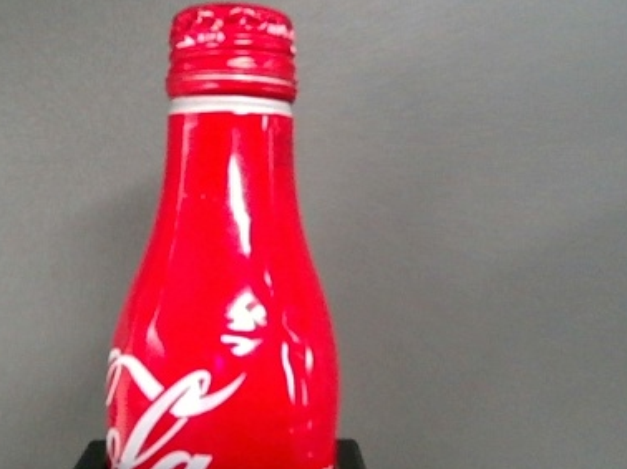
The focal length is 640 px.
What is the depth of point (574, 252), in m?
0.271
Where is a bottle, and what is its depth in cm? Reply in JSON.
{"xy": [223, 388], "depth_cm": 11.9}
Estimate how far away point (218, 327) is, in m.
0.120
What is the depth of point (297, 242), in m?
0.133
